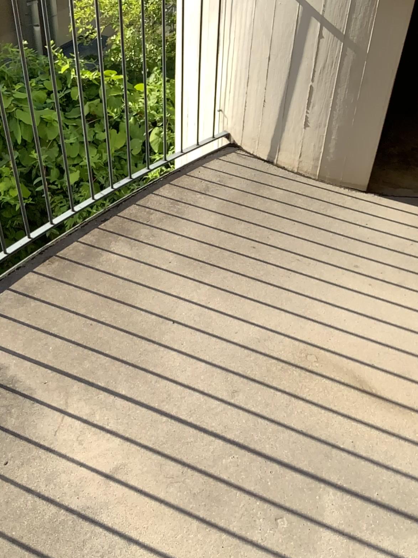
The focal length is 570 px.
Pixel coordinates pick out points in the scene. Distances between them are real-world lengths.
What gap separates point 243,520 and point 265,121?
2.10 metres

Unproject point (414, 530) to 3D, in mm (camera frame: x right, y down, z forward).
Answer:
(546, 666, 1517)

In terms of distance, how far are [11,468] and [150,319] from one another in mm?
715

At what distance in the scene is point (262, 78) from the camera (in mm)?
2898

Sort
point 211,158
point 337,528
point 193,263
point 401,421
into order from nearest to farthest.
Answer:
1. point 337,528
2. point 401,421
3. point 193,263
4. point 211,158

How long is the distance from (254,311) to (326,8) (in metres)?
1.42

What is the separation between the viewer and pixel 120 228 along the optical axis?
2.55 metres

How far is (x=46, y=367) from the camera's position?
6.19 ft

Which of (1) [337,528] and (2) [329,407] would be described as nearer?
(1) [337,528]

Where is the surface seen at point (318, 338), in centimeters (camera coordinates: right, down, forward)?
(40, 21, 208)

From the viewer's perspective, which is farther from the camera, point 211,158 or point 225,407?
point 211,158

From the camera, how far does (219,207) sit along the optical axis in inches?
107

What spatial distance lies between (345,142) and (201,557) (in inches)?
81.4

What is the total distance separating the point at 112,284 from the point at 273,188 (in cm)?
107

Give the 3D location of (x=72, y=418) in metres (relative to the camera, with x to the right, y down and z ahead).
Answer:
(-0.41, 0.42, 1.75)

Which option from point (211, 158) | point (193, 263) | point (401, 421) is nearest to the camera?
point (401, 421)

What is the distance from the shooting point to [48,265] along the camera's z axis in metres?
2.32

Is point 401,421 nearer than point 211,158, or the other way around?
point 401,421

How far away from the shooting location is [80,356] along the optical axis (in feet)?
6.36

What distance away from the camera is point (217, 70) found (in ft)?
10.4

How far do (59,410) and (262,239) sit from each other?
119 centimetres

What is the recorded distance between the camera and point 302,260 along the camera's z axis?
2.43 meters

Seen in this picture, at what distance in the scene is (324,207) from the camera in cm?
278
